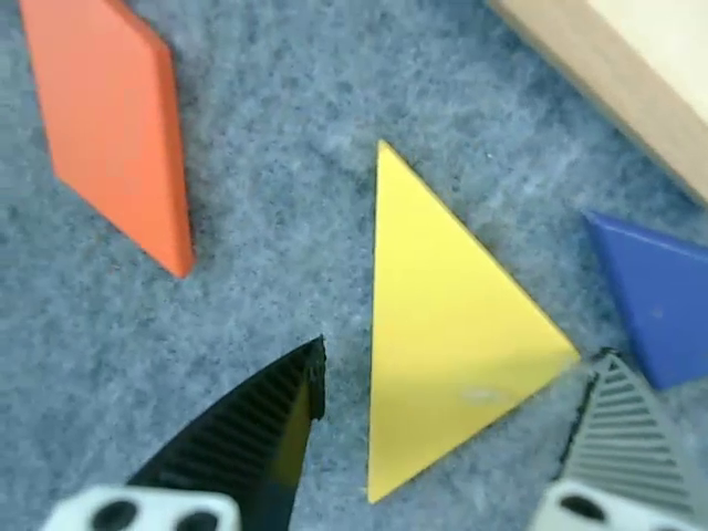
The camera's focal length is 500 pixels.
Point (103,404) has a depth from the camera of 5.5 inches.
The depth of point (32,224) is 4.7 inches.
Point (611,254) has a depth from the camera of 4.2 inches.
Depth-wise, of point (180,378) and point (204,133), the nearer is point (204,133).
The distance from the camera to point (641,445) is 3.4 inches.
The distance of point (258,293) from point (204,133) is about 1.6 inches.
